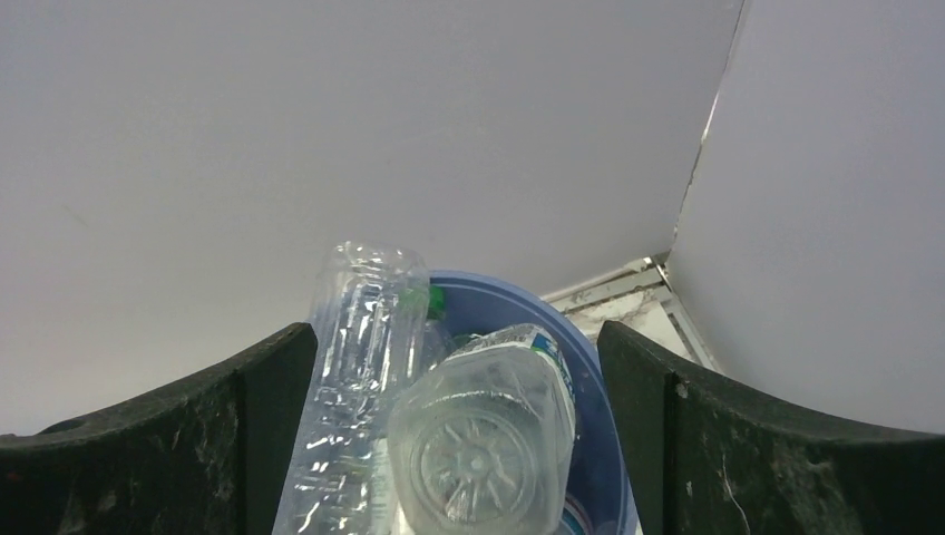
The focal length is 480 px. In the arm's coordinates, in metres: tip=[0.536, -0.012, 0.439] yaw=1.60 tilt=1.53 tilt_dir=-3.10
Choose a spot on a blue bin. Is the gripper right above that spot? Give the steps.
Blue bin: at (490, 305)
Where the gripper would land: (471, 378)
Gap right in the picture ~ -0.005 m (measured in the arm's xy plane; from this camera angle, the point appears right of the landing spot)
Gap up in the picture ~ 0.107 m
Picture right, in the arm's axes = (cos(yaw), sin(yaw)) = (cos(1.60), sin(1.60)) = (-0.029, 1.000)
Picture up, in the arm's axes = (-sin(yaw), cos(yaw)) = (-1.000, -0.029)
Move = gap right * picture right + gap up * picture up = -0.005 * (-0.029, 1.000) + 0.107 * (-1.000, -0.029) = (-0.107, -0.008) m
Target = tip + move = (0.536, -0.012) + (-0.107, -0.008) = (0.429, -0.020) m
Length of the move = sqrt((-0.107)**2 + (-0.008)**2) = 0.107 m
Lined up (within 0.02 m)? 0.107 >= 0.02, so no
